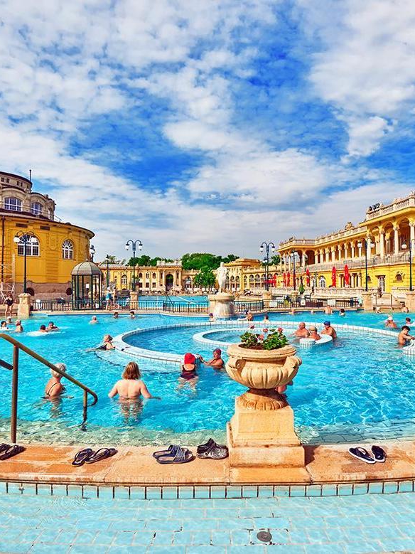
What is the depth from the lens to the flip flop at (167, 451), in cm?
435.5
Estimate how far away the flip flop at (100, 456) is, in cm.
427.0
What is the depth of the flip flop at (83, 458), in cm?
419.1
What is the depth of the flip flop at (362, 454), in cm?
418.4
